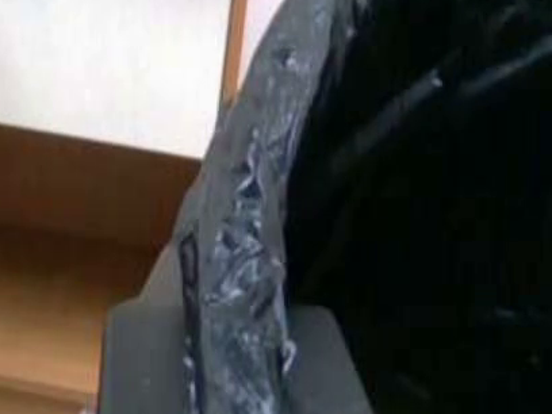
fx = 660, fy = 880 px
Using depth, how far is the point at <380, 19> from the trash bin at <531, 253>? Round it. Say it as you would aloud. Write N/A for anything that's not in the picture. eight centimetres
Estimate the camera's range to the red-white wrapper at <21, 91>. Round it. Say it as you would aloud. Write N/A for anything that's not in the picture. N/A
